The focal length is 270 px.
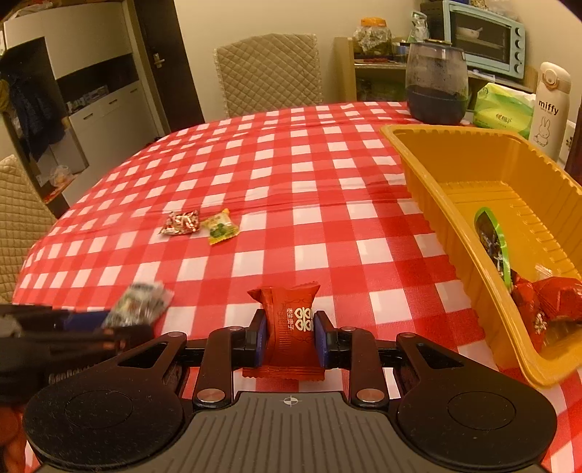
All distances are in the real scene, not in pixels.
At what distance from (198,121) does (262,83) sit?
217.6cm

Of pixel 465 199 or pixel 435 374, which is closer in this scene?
pixel 435 374

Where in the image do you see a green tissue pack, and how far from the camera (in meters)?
(502, 109), 0.357 meters

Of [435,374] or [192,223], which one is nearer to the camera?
[435,374]

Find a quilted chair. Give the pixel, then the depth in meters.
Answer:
[269, 73], 0.947 meters

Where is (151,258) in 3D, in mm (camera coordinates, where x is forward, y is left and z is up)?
(261, 146, -7)

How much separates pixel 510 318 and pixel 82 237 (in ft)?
1.551

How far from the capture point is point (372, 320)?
7.12 inches

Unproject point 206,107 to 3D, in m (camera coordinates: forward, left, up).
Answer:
(1.253, 0.442, 0.762)

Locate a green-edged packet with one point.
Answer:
(491, 244)

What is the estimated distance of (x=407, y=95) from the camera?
42.6 cm

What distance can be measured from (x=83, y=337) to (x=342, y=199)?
0.260m

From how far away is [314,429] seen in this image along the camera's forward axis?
0.047m

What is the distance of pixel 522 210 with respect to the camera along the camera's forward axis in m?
0.230

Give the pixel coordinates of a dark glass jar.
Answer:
[437, 87]

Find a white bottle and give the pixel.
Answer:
(549, 109)

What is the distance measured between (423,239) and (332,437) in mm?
219

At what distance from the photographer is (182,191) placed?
1.144 feet

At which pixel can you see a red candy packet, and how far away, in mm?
[287,320], 130 mm

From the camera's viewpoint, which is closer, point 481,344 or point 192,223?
point 481,344

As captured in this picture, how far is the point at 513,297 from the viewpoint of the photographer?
14.0 centimetres

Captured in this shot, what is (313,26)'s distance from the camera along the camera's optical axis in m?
0.936

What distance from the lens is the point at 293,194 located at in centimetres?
29.8
